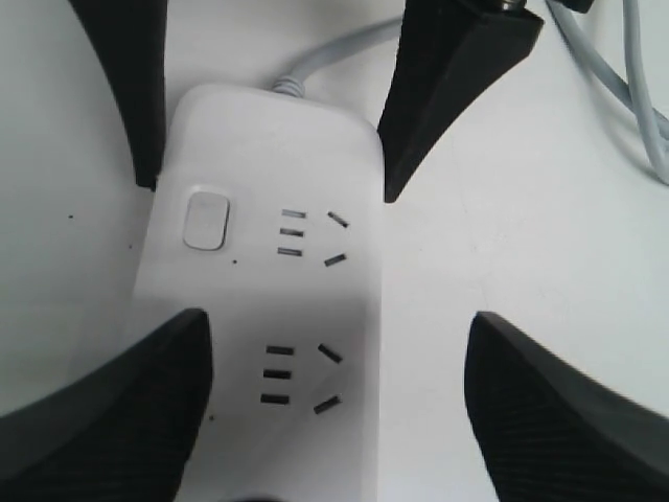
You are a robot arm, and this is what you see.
> Compute the lateral displacement of the power strip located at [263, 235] from the center of the fingertips. Answer in a sentence.
My estimate is 0.022 metres left.
> Would you say the end effector should go up or down, in its camera view, to point directly at the power strip? Answer in a sentence.
Go up.
> What forward advance puts the fingertips level with the power strip? Tell me briefly.
Around 0.040 metres forward.
